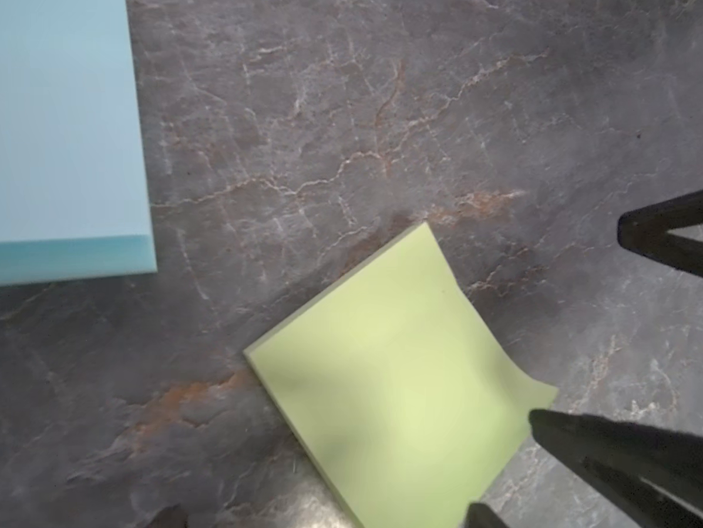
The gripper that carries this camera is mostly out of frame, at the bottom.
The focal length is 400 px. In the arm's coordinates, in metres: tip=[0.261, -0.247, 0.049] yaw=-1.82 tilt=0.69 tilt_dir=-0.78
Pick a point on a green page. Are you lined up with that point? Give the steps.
Green page: pixel (403, 397)
Spot straight below the gripper: (277, 484)
Gap right in the picture ≈ 0.045 m
Gap up in the picture ≈ 0.024 m
Picture right, in the arm's axes = (cos(yaw), sin(yaw)) = (cos(-1.82), sin(-1.82)) = (-0.247, -0.969)
Picture up, in the arm's axes = (-sin(yaw), cos(yaw)) = (0.969, -0.247)
Move = gap right * picture right + gap up * picture up = 0.045 * (-0.247, -0.969) + 0.024 * (0.969, -0.247) = (0.012, -0.050) m
New position = tip + move = (0.261, -0.247) + (0.012, -0.050) = (0.273, -0.297) m
Length of the move = sqrt(0.012^2 + (-0.050)^2) = 0.051 m
Lined up (within 0.02 m)? 0.051 >= 0.02, so no
